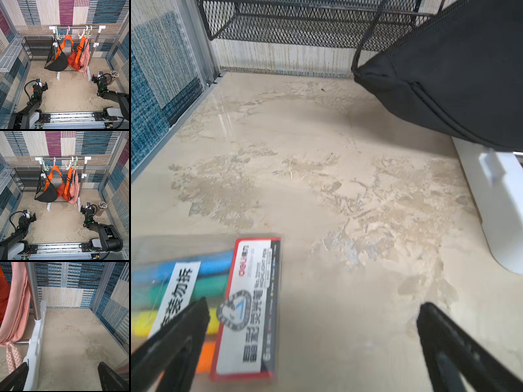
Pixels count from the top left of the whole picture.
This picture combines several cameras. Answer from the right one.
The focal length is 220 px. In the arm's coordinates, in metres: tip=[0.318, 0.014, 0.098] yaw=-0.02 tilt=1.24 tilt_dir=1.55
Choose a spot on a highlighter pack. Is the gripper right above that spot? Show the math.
Highlighter pack: at (246, 288)
Where the gripper would land: (313, 352)
Error right in the picture ≈ -0.050 m
Error up in the picture ≈ 0.035 m
Picture right, in the arm's axes = (cos(yaw), sin(yaw)) = (cos(-0.02), sin(-0.02)) = (1.000, -0.020)
Picture up, in the arm's axes = (-sin(yaw), cos(yaw)) = (0.020, 1.000)
Move = error right × picture right + error up × picture up = -0.050 × (1.000, -0.020) + 0.035 × (0.020, 1.000) = (-0.049, 0.036) m
Target = tip + move = (0.318, 0.014) + (-0.049, 0.036) = (0.269, 0.050) m
Length of the move = √((-0.049)² + 0.036²) = 0.061 m
Lined up (within 0.02 m)? 0.061 ≥ 0.02, so no
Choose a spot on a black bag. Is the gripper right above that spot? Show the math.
Black bag: at (503, 67)
Where the gripper would land: (313, 352)
Error right in the picture ≈ 0.153 m
Error up in the picture ≈ 0.160 m
Picture right, in the arm's axes = (cos(yaw), sin(yaw)) = (cos(-0.02), sin(-0.02)) = (1.000, -0.020)
Picture up, in the arm's axes = (-sin(yaw), cos(yaw)) = (0.020, 1.000)
Move = error right × picture right + error up × picture up = 0.153 × (1.000, -0.020) + 0.160 × (0.020, 1.000) = (0.156, 0.157) m
Target = tip + move = (0.318, 0.014) + (0.156, 0.157) = (0.474, 0.171) m
Length of the move = √(0.156² + 0.157²) = 0.221 m
Lined up (within 0.02 m)? 0.221 ≥ 0.02, so no
